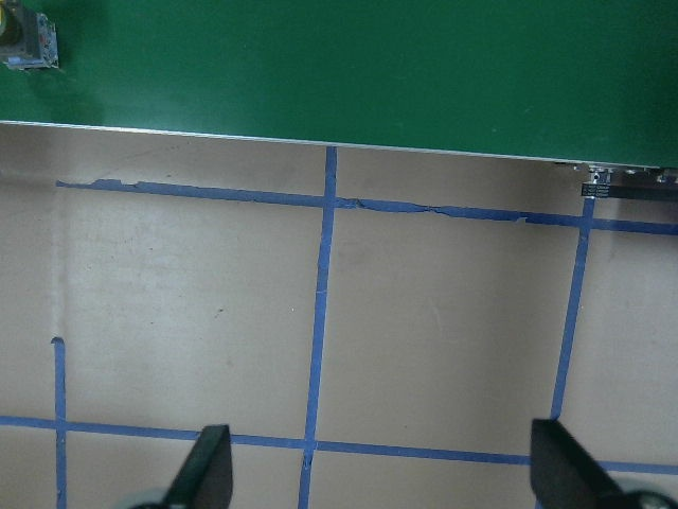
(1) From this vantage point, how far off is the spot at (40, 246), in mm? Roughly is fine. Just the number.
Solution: 458
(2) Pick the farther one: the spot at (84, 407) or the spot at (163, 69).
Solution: spot at (84, 407)
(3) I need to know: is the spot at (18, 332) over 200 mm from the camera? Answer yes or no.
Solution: Yes.
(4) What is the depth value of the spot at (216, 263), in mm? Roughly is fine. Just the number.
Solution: 460
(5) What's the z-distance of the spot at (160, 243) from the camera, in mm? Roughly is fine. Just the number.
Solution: 457
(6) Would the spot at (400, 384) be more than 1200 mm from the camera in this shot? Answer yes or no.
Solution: No.
